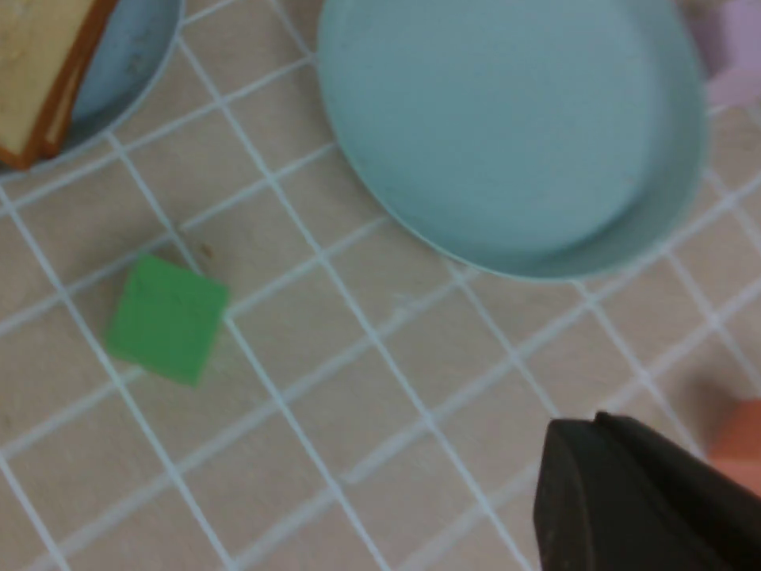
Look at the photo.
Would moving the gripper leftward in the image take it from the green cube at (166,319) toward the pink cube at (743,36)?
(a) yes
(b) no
b
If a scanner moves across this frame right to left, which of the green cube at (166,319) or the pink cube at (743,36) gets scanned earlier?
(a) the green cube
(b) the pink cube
b
